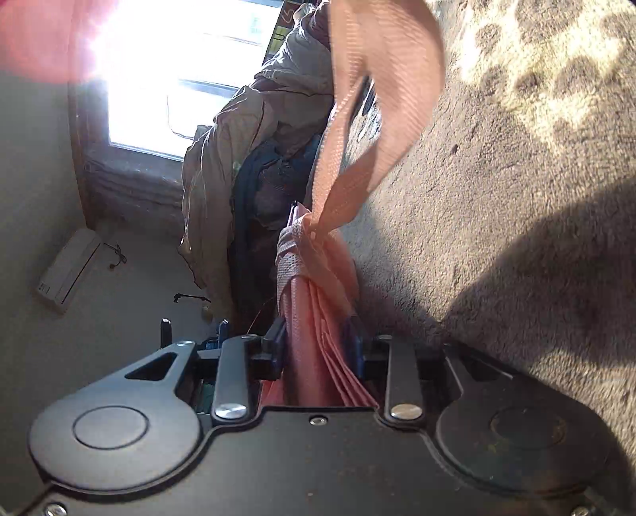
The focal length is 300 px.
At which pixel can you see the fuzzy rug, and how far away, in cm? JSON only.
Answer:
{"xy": [497, 238], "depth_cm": 8.7}

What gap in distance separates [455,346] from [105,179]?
9.063 feet

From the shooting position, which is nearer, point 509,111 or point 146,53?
point 509,111

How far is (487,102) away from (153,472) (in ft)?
0.531

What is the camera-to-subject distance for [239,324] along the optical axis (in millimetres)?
1101

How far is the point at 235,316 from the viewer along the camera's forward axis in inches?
41.46

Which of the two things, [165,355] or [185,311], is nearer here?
[165,355]

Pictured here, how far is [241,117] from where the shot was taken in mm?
706

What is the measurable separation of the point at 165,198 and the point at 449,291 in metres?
2.468

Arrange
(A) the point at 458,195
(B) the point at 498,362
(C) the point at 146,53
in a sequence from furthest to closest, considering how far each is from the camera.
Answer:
(C) the point at 146,53, (A) the point at 458,195, (B) the point at 498,362

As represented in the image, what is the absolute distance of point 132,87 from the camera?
1591 mm

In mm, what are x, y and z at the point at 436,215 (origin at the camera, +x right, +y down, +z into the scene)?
(55, -19, 132)

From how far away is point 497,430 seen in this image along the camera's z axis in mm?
45

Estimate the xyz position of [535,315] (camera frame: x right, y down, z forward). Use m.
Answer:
(0.059, 0.016, 0.064)

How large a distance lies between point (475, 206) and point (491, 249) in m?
0.022

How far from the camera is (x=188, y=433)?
0.158 ft

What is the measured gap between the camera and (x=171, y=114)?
5.848 ft

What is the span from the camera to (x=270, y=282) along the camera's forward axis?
2.983 feet
